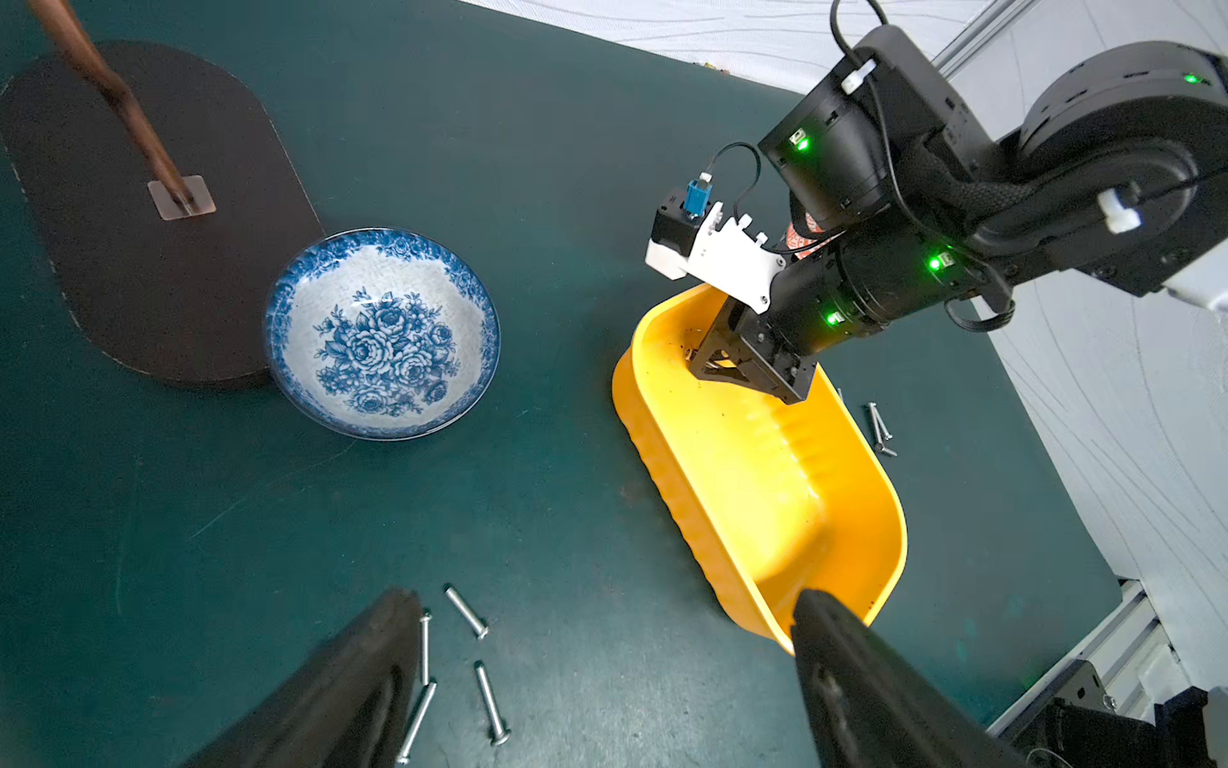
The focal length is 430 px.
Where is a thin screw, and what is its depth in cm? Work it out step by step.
Pixel: (449, 590)
Edge pixels: (448, 585), (485, 635)
Span in pixels = √((485 − 448)² + (635 − 585)²) = 62 px
Actual span ≈ 3.5 cm
Distance = focal length × actual span ÷ span in pixels = 430 × 3.5 ÷ 62 = 24.3 cm
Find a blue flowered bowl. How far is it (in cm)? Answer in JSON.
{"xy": [381, 324], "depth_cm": 27.2}
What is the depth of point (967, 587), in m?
0.428
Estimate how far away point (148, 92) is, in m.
0.257
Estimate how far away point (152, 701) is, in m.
0.192
